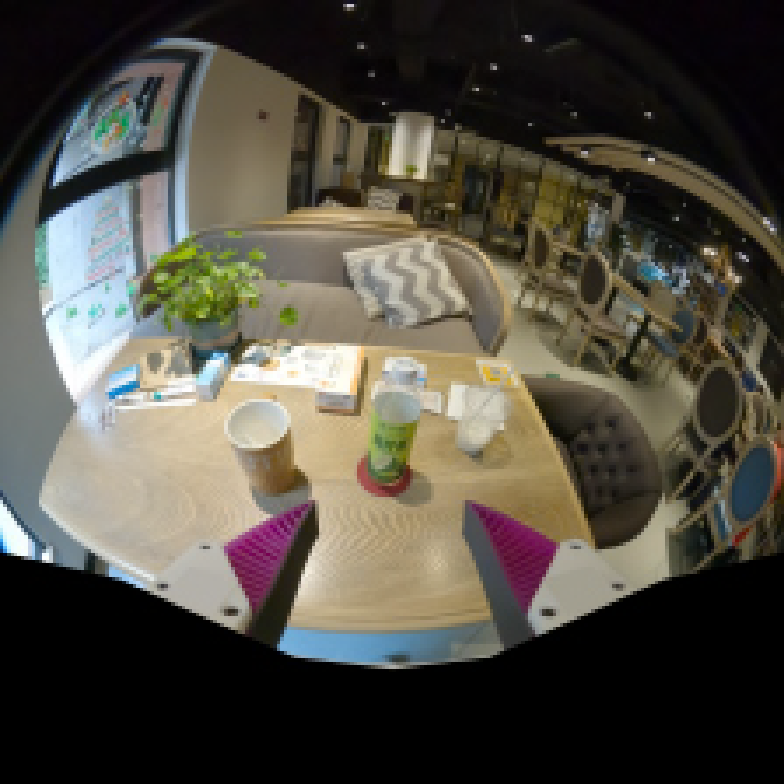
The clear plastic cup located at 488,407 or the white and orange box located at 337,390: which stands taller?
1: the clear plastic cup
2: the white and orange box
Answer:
1
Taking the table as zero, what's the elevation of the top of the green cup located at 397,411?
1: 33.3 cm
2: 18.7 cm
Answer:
2
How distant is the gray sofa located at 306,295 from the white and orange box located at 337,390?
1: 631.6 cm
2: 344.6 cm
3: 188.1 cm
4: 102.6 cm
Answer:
4
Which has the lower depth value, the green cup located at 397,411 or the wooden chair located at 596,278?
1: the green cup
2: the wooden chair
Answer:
1
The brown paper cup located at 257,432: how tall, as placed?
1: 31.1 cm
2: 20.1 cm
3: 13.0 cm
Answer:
3
